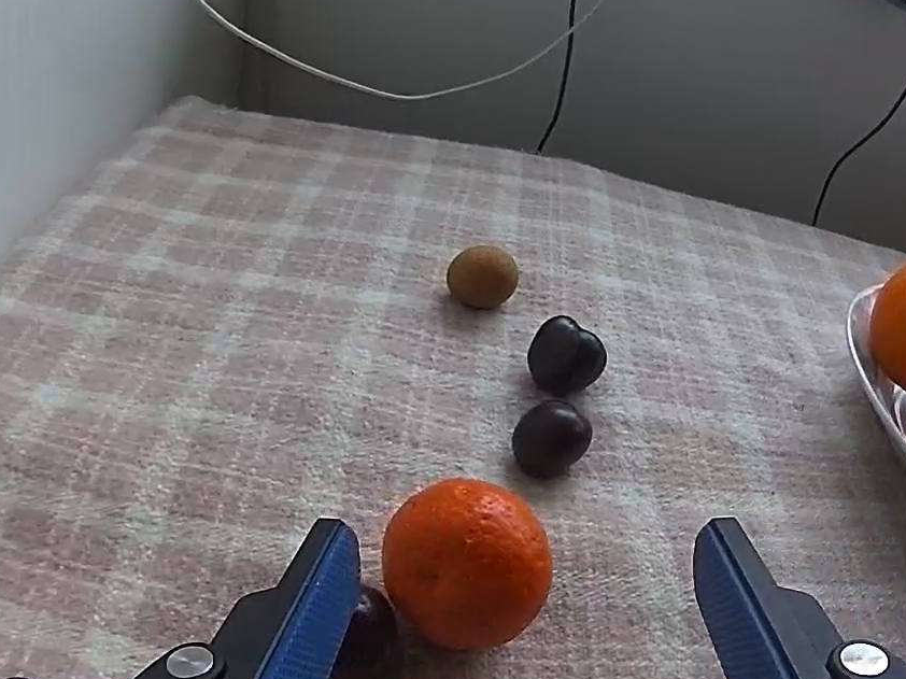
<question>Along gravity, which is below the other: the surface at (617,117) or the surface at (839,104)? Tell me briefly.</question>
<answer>The surface at (617,117) is lower.</answer>
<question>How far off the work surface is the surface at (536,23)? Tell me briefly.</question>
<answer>Its height is 5.6 centimeters.</answer>
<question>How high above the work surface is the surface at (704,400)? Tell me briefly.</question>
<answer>Its height is 0.0 centimeters.</answer>
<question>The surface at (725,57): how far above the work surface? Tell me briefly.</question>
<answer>Its height is 6.9 centimeters.</answer>
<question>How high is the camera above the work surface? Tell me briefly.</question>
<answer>The camera is at 15.4 centimeters.</answer>
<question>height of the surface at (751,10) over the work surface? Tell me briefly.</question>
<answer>It's 11.1 centimeters up.</answer>
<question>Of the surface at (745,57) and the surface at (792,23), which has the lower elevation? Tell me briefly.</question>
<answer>The surface at (745,57) is lower.</answer>
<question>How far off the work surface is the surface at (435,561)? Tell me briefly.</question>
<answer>It's 2.9 centimeters up.</answer>
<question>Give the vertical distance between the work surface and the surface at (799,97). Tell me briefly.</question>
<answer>It's 5.7 centimeters up.</answer>
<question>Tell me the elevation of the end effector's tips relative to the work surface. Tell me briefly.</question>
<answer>I'd estimate 4.5 centimeters.</answer>
